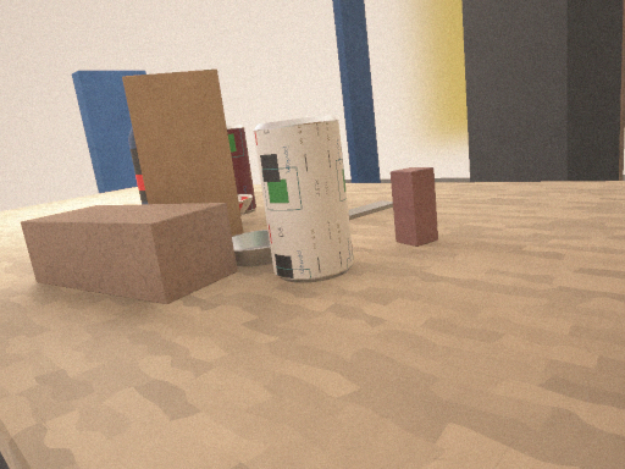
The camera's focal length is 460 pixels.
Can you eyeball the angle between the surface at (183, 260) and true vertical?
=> 0°
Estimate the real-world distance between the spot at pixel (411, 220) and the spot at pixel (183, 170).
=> 23.5 cm
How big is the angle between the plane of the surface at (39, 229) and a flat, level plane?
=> 89°
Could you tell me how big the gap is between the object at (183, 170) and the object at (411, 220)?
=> 16.8 cm
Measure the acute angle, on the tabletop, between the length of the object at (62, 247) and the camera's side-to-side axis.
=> 34°
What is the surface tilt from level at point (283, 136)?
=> 90°
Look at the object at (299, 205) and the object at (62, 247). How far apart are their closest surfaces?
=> 3.9 cm
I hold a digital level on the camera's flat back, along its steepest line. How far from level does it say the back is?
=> 77°
